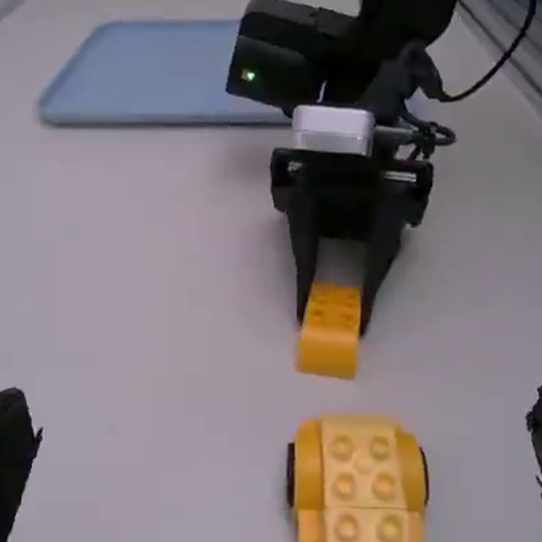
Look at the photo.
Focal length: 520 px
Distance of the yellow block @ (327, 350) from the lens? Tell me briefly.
Somewhere near 28.4 cm.

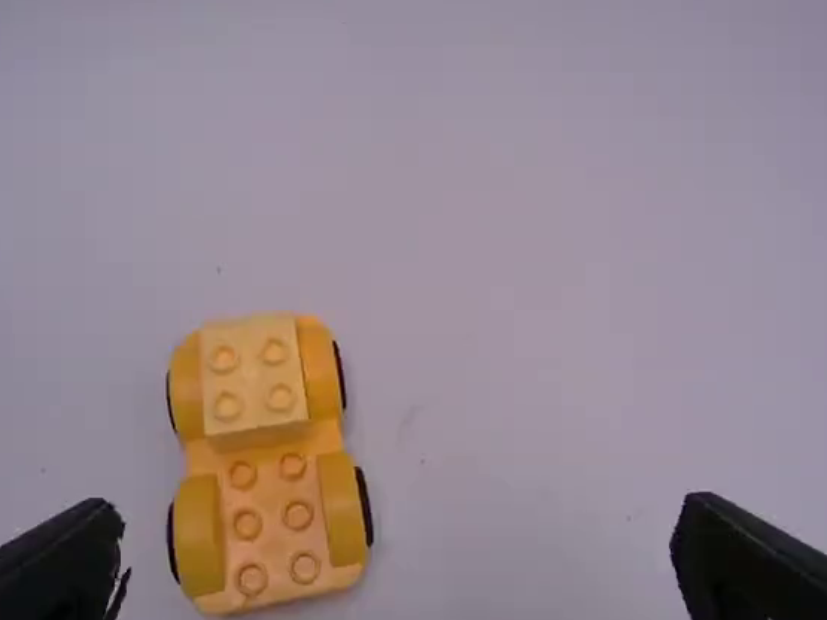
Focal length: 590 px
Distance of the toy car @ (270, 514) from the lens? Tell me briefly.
Somewhere near 18.4 cm.

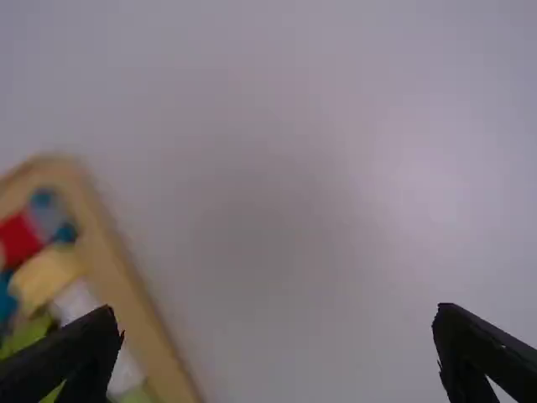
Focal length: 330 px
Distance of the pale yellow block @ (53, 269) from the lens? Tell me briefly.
Somewhere near 25.7 cm.

